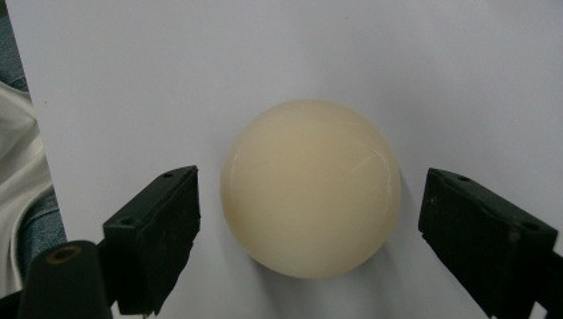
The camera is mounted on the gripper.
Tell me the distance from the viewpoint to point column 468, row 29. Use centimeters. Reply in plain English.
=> Point column 468, row 29 sits about 14.1 centimeters away.
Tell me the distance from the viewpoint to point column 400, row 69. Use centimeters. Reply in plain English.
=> Point column 400, row 69 sits about 14.0 centimeters away.
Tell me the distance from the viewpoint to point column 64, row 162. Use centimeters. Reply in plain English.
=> Point column 64, row 162 sits about 14.2 centimeters away.
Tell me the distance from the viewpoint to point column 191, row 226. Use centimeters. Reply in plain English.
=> Point column 191, row 226 sits about 8.9 centimeters away.
